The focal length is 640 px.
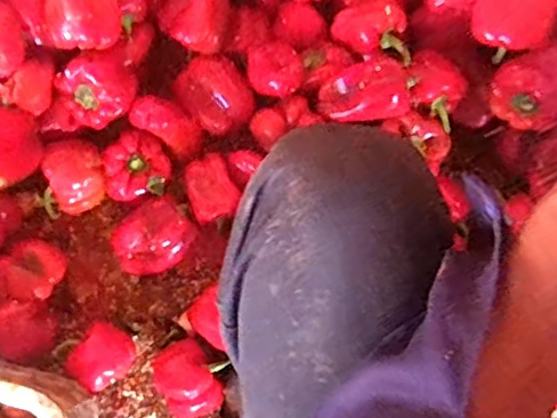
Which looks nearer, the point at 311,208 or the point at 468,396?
the point at 468,396

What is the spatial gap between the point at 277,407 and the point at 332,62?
497mm

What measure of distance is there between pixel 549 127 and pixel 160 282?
1.582ft

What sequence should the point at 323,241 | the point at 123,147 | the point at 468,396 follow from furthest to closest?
the point at 123,147
the point at 323,241
the point at 468,396

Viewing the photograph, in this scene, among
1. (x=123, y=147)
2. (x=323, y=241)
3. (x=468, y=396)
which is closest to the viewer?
(x=468, y=396)

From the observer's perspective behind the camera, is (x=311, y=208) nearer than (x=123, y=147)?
Yes

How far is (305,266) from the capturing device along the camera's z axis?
12.77 inches

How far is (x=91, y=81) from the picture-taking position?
2.253 ft

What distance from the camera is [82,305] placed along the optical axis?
758 millimetres

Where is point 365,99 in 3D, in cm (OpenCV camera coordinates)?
(9.3, -12.0, 73.4)

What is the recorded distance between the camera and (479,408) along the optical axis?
0.271 m

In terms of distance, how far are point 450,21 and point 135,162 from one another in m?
0.398

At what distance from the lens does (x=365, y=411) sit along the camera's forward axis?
0.286m

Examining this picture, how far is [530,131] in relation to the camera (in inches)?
30.46

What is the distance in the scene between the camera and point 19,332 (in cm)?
67.1

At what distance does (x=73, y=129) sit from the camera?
735 mm

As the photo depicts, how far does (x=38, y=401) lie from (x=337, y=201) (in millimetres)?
285

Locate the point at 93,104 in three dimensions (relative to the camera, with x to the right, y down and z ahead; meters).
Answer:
(-0.211, -0.116, 0.704)

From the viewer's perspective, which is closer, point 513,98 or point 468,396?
point 468,396

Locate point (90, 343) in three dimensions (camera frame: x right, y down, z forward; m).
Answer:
(-0.215, 0.153, 0.694)

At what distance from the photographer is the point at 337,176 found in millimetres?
329

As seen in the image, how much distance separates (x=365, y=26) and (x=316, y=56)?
6.4 centimetres

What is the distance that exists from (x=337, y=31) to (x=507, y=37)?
187mm
